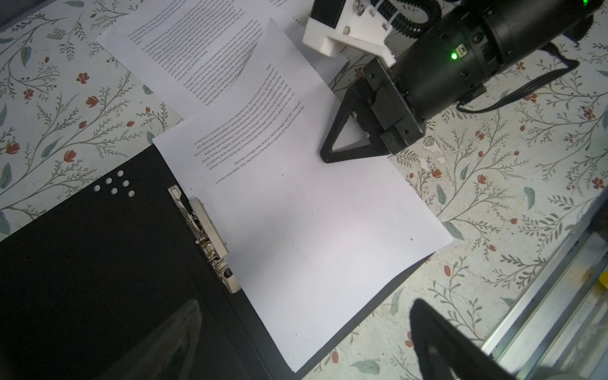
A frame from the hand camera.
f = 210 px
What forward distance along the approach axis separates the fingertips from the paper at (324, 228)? ~143 mm.
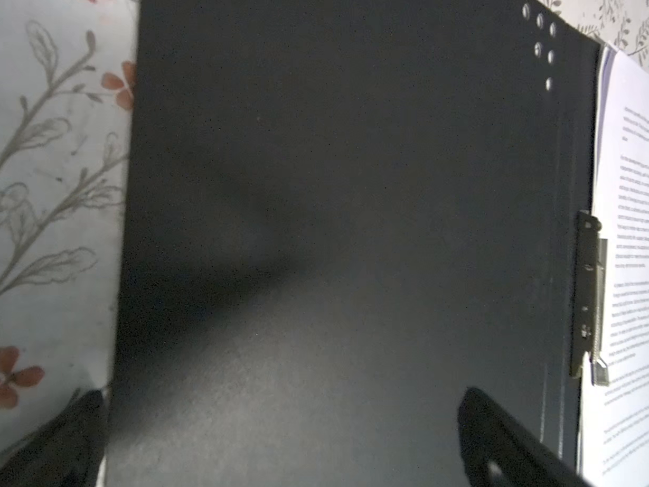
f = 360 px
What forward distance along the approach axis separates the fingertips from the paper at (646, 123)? ~212 mm.
